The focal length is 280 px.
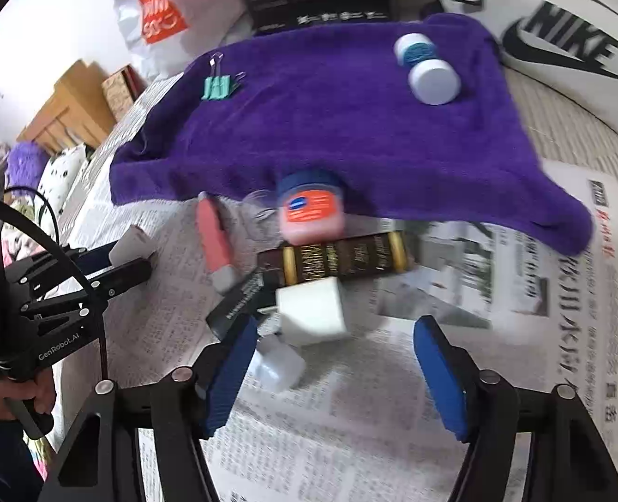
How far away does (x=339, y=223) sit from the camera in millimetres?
140

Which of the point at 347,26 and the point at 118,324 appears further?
the point at 347,26

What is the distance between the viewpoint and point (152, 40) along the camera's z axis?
0.292 m

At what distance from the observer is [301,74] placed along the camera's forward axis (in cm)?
24.9

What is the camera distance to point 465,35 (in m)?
0.178

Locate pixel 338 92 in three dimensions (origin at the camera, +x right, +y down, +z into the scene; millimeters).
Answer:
(23, -137, 219)

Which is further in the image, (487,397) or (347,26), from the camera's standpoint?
(347,26)

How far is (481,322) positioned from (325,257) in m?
0.087

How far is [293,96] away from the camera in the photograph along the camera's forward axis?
23.3cm

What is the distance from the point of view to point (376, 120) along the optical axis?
0.191m

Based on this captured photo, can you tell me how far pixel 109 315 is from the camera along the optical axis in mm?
186

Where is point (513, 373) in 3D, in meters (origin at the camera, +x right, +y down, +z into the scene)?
(0.098, 0.061, 0.103)

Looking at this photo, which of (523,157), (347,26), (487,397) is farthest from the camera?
(347,26)

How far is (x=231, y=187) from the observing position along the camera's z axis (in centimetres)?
18.1

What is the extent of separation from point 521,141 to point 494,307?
0.092 meters

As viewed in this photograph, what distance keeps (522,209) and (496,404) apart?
10.5 centimetres

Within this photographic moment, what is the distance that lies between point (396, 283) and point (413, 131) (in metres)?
0.111

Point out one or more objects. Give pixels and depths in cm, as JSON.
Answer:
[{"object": "white charger", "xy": [312, 309], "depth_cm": 12.4}]
